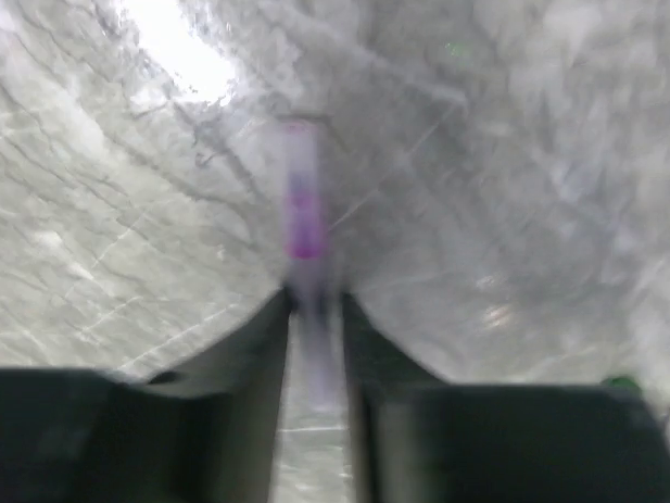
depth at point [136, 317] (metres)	0.160
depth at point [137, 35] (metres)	0.102
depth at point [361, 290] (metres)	0.148
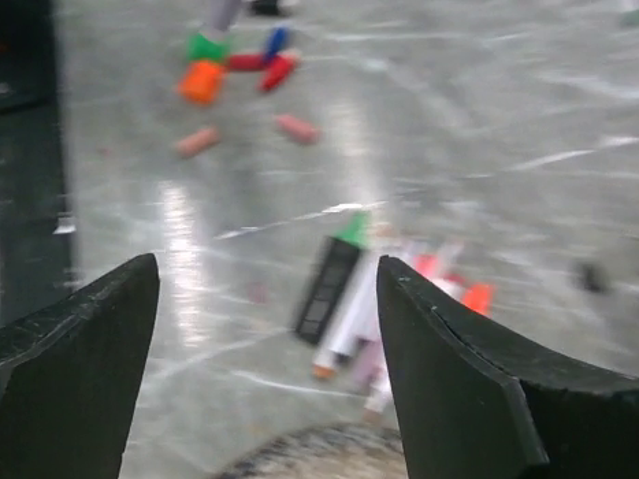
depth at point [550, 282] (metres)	0.380
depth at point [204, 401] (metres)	0.367
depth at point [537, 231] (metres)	0.390
